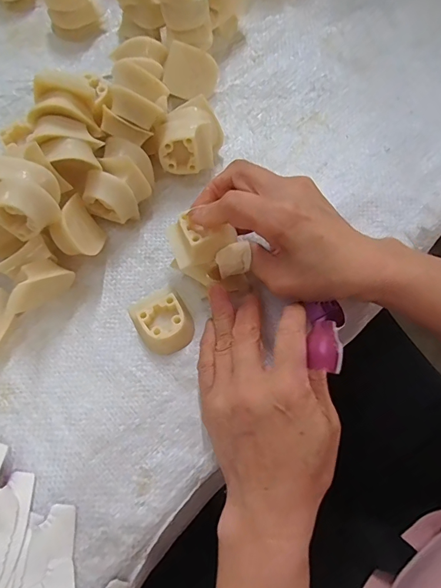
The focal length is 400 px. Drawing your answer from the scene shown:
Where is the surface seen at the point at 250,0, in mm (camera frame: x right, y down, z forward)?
(30, -296, 408)

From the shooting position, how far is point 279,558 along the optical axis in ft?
0.701

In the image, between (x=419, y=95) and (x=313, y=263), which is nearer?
(x=313, y=263)

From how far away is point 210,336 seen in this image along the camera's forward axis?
0.912 ft

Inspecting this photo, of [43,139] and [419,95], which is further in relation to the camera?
[419,95]

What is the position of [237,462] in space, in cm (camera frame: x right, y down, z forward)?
(1.0, 9.7, 23.3)

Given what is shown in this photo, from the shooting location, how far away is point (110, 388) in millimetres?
282

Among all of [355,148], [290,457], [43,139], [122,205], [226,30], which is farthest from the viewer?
[226,30]

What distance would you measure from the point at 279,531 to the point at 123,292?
0.620 feet

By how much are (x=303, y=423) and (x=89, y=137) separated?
9.32 inches

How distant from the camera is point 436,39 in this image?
0.377 meters

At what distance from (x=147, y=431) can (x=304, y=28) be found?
1.274 feet

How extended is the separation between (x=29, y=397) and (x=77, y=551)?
103 mm

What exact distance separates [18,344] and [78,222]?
0.323ft

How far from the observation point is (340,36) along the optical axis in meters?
0.379

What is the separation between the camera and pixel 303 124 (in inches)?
14.02

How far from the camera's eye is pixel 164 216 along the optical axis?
1.073ft

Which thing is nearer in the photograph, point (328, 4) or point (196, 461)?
point (196, 461)

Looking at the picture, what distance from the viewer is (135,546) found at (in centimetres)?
25.2

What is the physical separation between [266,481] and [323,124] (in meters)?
0.294

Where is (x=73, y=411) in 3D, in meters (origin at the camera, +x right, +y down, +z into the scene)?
(-0.101, 0.081, 0.277)

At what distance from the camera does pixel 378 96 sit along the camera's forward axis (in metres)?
0.363

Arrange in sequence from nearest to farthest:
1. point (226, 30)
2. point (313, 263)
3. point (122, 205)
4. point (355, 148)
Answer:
point (313, 263) < point (122, 205) < point (355, 148) < point (226, 30)
